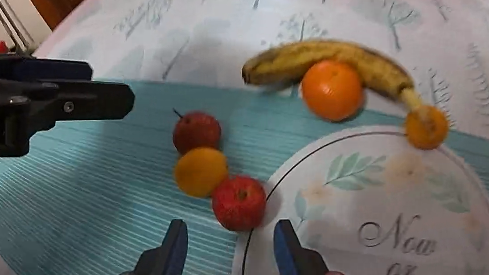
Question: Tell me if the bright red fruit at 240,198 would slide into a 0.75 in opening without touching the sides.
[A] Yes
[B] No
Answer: B

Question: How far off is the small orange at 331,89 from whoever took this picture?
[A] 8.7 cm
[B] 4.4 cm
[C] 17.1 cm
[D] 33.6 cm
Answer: C

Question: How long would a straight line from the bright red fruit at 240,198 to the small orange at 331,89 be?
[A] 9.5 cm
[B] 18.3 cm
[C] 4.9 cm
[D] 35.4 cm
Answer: A

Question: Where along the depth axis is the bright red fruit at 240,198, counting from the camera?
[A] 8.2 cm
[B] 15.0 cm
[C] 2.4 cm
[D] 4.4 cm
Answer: B

